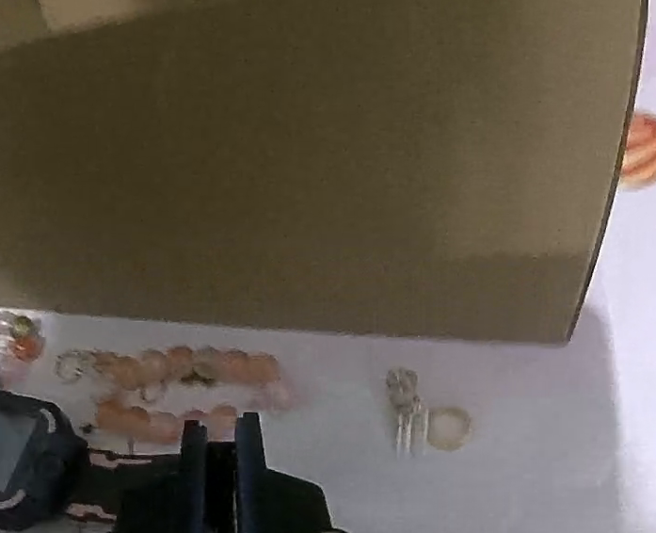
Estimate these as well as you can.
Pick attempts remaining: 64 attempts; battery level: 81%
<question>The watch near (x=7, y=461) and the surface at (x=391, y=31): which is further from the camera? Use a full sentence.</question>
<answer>Between the watch near (x=7, y=461) and the surface at (x=391, y=31), the object deeper in the scene is the watch near (x=7, y=461).</answer>
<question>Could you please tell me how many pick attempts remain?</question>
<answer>There are 64 attempts remaining.</answer>
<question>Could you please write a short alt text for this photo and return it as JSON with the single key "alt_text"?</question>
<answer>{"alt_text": "A large brown panel above pinkish-orange beads and small trinkets on a white surface"}</answer>
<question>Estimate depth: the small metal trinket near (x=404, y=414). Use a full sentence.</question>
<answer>The depth of the small metal trinket near (x=404, y=414) is 6.5 inches.</answer>
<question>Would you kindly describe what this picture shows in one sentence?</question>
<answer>A large, plain brown panel covers the upper part of the view, while pinkish-orange beads, a small ring-shaped item and other trinkets lie on a white surface below it, with dark gripper parts at the bottom edge.</answer>
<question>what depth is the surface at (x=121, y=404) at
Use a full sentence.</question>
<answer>In camera coordinates, the surface at (x=121, y=404) has a depth of 6.9 inches.</answer>
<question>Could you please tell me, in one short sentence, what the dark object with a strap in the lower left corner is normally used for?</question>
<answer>It looks like a watch, which is normally worn on the wrist to tell the time.</answer>
